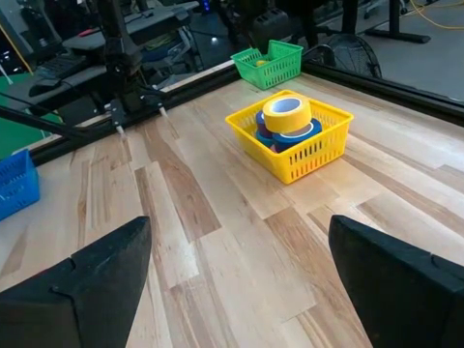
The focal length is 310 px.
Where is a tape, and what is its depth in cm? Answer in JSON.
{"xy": [288, 107], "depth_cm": 41.2}
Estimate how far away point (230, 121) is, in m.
0.47
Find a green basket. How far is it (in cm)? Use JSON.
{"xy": [266, 75], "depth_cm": 64.6}
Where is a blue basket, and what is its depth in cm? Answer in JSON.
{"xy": [0, 198], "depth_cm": 54.3}
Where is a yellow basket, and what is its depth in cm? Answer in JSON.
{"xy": [292, 163], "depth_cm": 37.1}
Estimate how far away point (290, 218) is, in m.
0.35
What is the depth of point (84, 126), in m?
0.79
